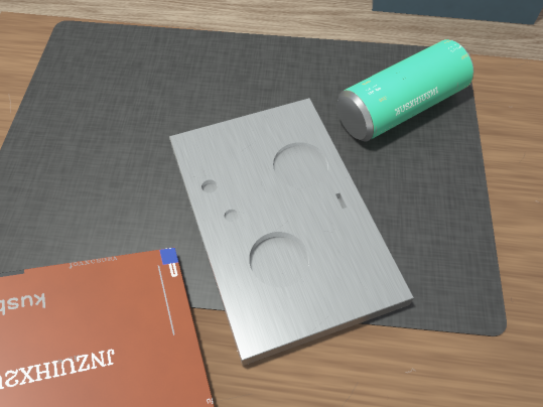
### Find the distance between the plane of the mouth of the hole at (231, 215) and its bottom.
Approx. 0.4 cm.

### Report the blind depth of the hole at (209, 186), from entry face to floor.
Approx. 0.6 cm.

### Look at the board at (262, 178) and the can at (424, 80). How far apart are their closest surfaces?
Approx. 1.9 cm.

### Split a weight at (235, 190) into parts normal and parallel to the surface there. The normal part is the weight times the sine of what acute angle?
Approx. 90 deg.

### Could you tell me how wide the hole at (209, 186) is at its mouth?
Approx. 1.4 cm.

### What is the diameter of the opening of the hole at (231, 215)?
Approx. 1.2 cm.

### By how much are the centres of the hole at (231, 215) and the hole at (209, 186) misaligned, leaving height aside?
Approx. 3.6 cm.

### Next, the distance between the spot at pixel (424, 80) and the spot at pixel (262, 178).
Approx. 17.9 cm.

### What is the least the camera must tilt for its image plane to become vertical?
Approx. 60 deg.

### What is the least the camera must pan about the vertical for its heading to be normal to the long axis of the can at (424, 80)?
Approx. 33 deg.

